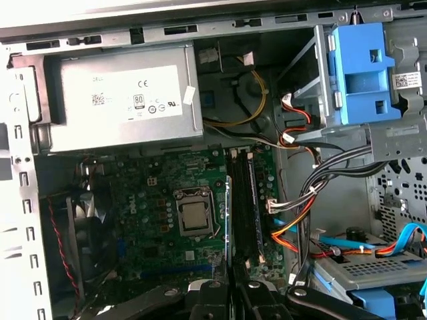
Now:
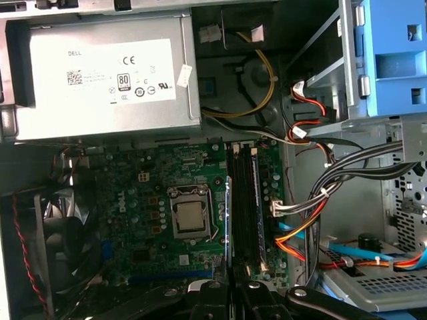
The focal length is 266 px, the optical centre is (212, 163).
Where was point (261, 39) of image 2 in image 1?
[252, 62]
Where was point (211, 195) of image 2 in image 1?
[213, 196]
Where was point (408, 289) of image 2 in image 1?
[385, 271]
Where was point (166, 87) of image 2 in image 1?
[174, 104]
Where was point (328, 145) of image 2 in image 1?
[316, 148]
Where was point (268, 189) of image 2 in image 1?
[264, 189]
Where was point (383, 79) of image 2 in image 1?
[351, 93]
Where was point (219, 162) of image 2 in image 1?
[219, 166]
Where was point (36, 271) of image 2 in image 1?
[69, 260]
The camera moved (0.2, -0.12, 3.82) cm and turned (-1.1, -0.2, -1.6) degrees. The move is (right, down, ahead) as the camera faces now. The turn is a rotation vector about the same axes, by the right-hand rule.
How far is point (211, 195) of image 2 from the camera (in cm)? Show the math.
Same point in image 1: (213, 196)
Lens distortion: small
Without the rotation = (213, 196) rotated by (1.1, 0.2, 1.6) degrees = (213, 191)
Disparity in y = 191 - 195 = -4 px, too small to triangulate
Depth by eye: about 33.1 cm
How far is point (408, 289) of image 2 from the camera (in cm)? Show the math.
Same point in image 1: (385, 271)
Lens distortion: small
Without the rotation = (385, 271) rotated by (1.1, 0.2, 1.6) degrees = (382, 270)
Disparity in x = 382 - 408 = -26 px
Pixels from centre = 382 - 212 = 170 px
Depth = (focal length * move right - pixels from centre * move ahead) / disparity = (266 * 0.2 - 170 * 3.82) / (-26) = (53.2 - 649.4) / (-26) = -596.2 / (-26) = 22.9 cm
